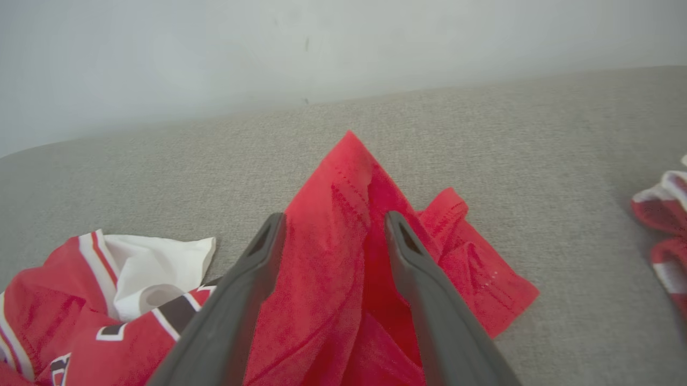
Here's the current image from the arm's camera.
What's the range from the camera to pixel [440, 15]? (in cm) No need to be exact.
32 centimeters
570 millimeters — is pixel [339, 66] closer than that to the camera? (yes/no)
Yes
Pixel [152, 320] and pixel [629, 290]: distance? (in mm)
259 millimeters
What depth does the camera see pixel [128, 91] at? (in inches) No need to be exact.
17 inches
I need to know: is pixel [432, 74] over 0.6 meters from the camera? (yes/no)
No
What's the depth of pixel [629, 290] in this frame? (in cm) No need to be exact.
14 centimeters
